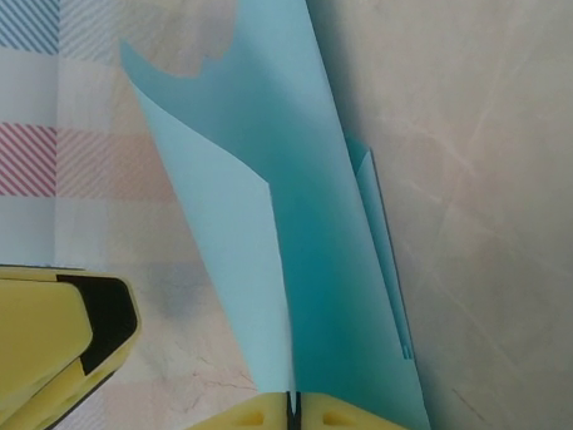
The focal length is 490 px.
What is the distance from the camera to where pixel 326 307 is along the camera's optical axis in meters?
0.097

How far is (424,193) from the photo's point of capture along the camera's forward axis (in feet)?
0.274

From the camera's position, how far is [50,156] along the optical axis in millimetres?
615

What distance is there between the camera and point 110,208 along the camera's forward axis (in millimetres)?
301

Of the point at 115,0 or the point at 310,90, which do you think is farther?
the point at 115,0

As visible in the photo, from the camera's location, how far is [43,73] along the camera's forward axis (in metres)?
0.603

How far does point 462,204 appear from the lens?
0.252 feet

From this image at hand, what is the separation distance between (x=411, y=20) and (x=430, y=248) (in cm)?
4.0

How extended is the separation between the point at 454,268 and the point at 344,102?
44 millimetres

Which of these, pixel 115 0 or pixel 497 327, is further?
pixel 115 0

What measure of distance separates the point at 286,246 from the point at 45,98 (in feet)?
1.970

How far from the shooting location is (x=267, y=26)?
4.54 inches

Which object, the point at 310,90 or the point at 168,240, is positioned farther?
the point at 168,240

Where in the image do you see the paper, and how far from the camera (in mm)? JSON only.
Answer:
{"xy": [306, 246], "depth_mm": 103}

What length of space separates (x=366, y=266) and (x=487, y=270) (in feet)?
0.076

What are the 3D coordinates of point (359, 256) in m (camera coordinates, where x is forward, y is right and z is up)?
(0.091, 0.014, -0.008)

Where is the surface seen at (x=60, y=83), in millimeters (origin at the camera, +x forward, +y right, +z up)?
(526, -239, 139)

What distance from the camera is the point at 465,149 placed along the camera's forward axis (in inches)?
3.01
